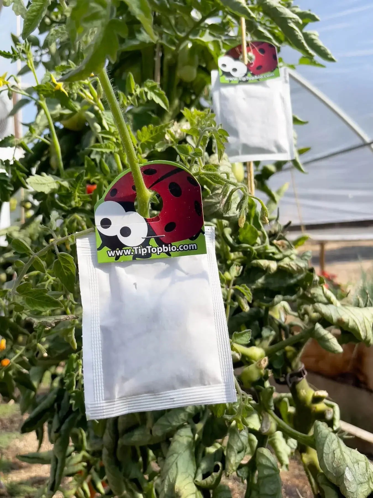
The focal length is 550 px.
How far away does the hairy plant stem at pixel [127, 146] sit from the point where this was shot in meters? Leave out the unit.
0.241
Is the bamboo stake at pixel [245, 61] less than 0.54 m away from where the picture was taken? Yes or no?
yes
Find the depth of the surface at [155, 56]. (Unit: meters) Leave out the unit.
0.444
The ladybug card hanger at pixel [155, 229] is how far from the camera in meters? Leave out the unit.
0.271
How far is the white paper sachet at pixel [152, 332] from where the picture was taken in meters? Leave out the unit.
0.270
Compute the depth of the surface at [4, 185] in camera coordinates. (Unit: meters) Leave out the unit.
0.387
